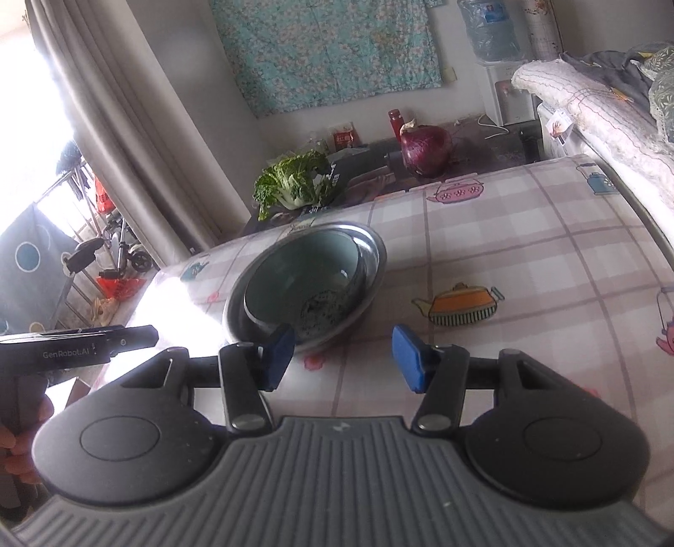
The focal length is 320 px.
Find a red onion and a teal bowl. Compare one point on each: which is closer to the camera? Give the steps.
Red onion: pixel (426, 145), depth ~ 47.4 cm
Teal bowl: pixel (307, 285), depth ~ 31.4 cm
Comparison: 31.4 < 47.4
Closer: teal bowl
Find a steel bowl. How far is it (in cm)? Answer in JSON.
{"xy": [237, 325], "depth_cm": 27.5}
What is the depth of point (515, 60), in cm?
123.1
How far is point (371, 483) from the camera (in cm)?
4.1
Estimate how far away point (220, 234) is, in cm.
180.6
